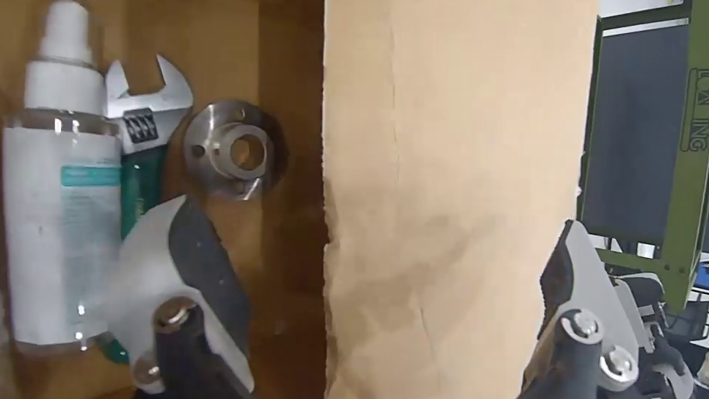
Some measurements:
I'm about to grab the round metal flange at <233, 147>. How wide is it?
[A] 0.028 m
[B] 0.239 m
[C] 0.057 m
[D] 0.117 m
C
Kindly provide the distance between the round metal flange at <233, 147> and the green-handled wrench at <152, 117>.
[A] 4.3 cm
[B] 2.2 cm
A
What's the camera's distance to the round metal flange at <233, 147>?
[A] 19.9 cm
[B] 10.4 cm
A
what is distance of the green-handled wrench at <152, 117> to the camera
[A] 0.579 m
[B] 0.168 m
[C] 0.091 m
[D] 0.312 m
B
